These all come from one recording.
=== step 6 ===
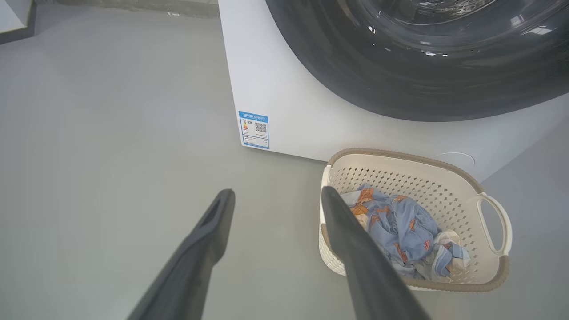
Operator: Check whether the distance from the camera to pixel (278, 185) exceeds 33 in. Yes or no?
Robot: no
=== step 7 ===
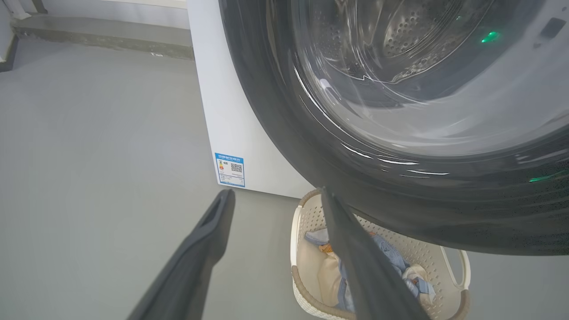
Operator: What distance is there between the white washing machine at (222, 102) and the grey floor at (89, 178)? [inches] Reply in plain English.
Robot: The distance from the white washing machine at (222, 102) to the grey floor at (89, 178) is 17.6 in.
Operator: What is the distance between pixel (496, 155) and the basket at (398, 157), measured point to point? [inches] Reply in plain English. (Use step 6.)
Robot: Measured point to point, pixel (496, 155) and the basket at (398, 157) are 7.8 in apart.
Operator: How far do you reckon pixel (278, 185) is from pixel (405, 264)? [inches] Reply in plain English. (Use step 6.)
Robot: As the crow flies, pixel (278, 185) to pixel (405, 264) is 11.1 in.
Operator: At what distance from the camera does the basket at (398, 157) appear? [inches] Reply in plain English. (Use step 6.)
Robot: The depth of the basket at (398, 157) is 16.2 in.
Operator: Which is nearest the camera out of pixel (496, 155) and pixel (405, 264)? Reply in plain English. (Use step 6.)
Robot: Of pixel (405, 264) and pixel (496, 155), the one nearer the lens is pixel (405, 264).
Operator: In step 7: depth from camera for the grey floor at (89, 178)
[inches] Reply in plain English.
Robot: The grey floor at (89, 178) is at a depth of 21.5 in.
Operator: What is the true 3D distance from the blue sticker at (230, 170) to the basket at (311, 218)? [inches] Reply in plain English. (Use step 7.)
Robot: The distance from the blue sticker at (230, 170) to the basket at (311, 218) is 8.3 in.
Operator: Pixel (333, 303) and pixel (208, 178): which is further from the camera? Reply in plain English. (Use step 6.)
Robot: Of the pair pixel (333, 303) and pixel (208, 178), the one farther out is pixel (208, 178).
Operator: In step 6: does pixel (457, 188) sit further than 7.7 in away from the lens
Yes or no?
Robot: yes
